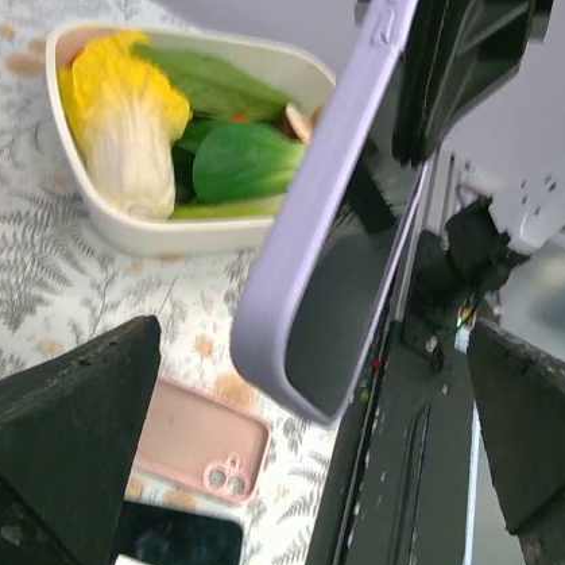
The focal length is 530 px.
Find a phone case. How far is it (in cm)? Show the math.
Position in the image: (204, 445)
Endpoints: (187, 485), (218, 402)
Apparent size = √((218 - 187)² + (485 - 402)²) = 89 px
Real size ≈ 7.3 cm
Distance = focal length × real size / apparent size = 530 × 7.3 / 89 = 43.5 cm
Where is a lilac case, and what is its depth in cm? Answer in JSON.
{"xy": [279, 345], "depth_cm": 10.0}
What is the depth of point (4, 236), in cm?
46.7
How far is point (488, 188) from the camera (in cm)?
88.2
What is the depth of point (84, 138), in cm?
49.2
